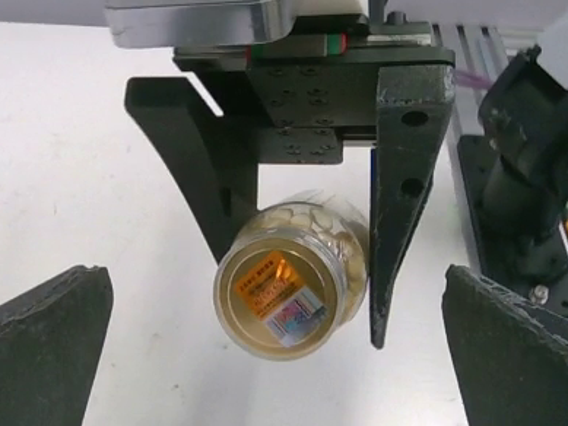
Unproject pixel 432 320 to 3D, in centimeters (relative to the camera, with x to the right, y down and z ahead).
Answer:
(11.0, 7.9, 42.4)

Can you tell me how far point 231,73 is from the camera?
0.643 ft

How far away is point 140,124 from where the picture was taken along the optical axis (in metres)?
0.182

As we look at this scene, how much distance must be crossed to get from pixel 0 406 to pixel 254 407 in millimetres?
301

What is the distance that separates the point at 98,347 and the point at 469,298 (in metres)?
0.090

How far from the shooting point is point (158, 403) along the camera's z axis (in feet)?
1.234

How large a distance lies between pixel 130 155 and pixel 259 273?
0.386 meters

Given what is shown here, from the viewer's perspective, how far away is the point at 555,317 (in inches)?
4.21

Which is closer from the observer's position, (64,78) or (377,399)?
(377,399)

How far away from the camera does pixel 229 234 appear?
21.6 centimetres

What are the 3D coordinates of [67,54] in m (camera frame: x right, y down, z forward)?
(-0.240, -0.176, 0.626)

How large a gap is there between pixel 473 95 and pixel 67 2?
19.28 inches

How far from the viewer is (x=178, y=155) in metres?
0.194

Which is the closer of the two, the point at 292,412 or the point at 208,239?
the point at 208,239

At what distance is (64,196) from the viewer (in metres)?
0.492

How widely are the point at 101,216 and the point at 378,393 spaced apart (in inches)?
10.40

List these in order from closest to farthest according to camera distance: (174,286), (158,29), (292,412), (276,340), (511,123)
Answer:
(158,29) → (276,340) → (292,412) → (511,123) → (174,286)

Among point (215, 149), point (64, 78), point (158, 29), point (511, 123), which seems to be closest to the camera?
point (158, 29)

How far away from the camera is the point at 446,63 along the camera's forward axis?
6.26 inches

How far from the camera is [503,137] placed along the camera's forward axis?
16.06 inches

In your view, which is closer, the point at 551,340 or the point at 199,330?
the point at 551,340

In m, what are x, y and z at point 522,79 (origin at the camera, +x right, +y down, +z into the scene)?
(0.163, -0.092, 0.394)
